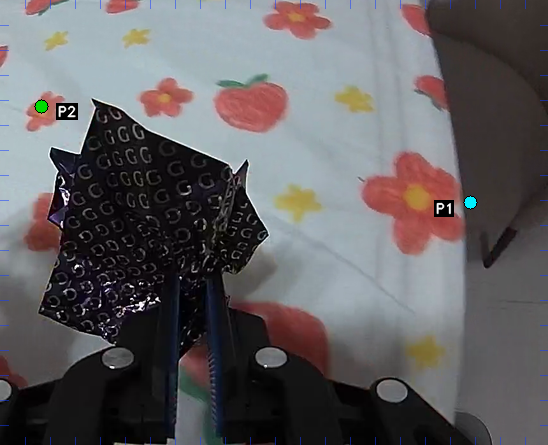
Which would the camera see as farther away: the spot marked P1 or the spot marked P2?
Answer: The spot marked P1.
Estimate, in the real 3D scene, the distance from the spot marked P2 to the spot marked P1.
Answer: 607 mm.
